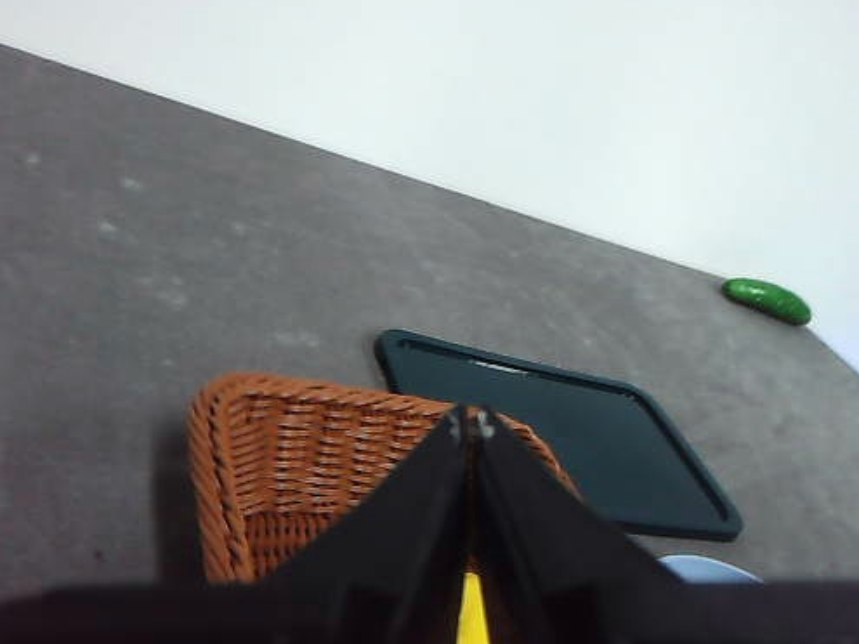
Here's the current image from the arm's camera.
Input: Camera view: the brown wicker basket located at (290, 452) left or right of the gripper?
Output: left
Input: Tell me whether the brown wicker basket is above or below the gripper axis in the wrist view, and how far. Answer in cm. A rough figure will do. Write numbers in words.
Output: down fourteen centimetres
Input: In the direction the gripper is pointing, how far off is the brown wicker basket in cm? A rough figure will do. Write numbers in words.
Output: twenty centimetres
